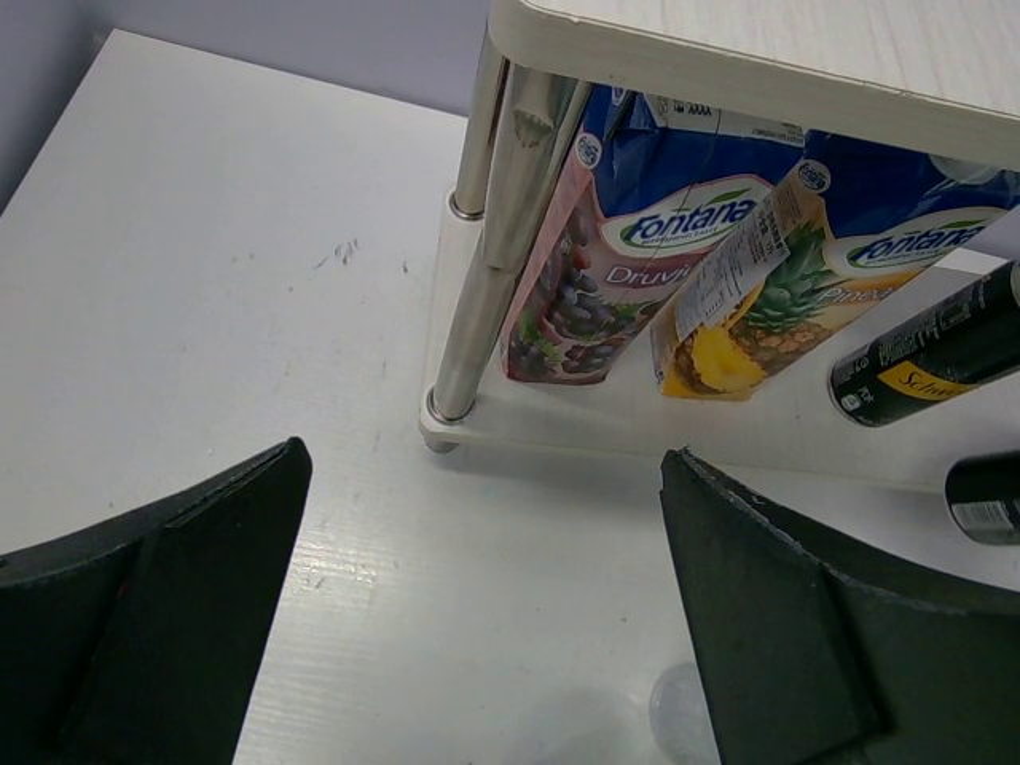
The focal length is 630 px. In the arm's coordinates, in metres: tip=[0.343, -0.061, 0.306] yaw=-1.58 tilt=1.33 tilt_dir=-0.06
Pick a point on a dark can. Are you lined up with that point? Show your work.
Dark can: at (958, 346)
Spot straight below the gripper: (404, 600)
Offset right in the image ~ 0.295 m
Offset up in the image ~ 0.129 m
Image right, in the arm's axes = (cos(yaw), sin(yaw)) = (cos(-1.58), sin(-1.58)) = (-0.009, -1.000)
Image up, in the arm's axes = (-sin(yaw), cos(yaw)) = (1.000, -0.009)
Move = offset right * image right + offset up * image up = 0.295 * (-0.009, -1.000) + 0.129 * (1.000, -0.009) = (0.126, -0.296) m
New position = tip + move = (0.343, -0.061) + (0.126, -0.296) = (0.469, -0.357) m
Distance to move = sqrt(0.126**2 + (-0.296)**2) = 0.322 m
Lined up (within 0.02 m)? 0.322 >= 0.02, so no
